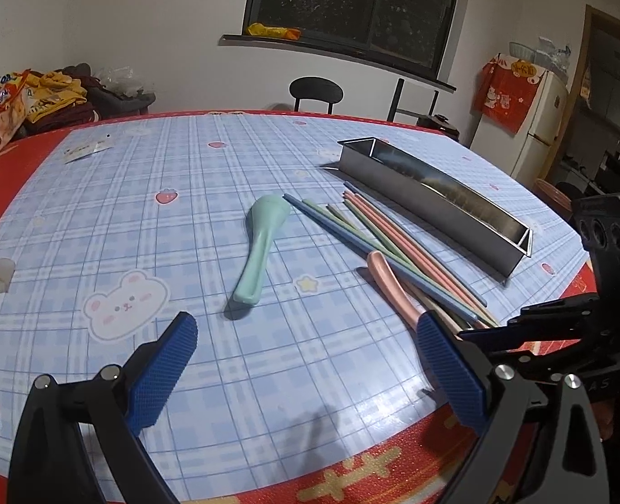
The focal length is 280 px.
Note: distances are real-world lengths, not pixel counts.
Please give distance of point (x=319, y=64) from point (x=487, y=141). 138.1 centimetres
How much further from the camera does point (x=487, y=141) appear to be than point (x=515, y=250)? 141.8 centimetres
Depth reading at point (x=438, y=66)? 152.7 centimetres
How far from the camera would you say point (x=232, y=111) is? 54.4 centimetres
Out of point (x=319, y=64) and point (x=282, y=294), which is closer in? point (x=282, y=294)
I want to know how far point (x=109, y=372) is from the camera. 6.3 centimetres
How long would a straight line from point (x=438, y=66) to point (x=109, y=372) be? 223.8 centimetres
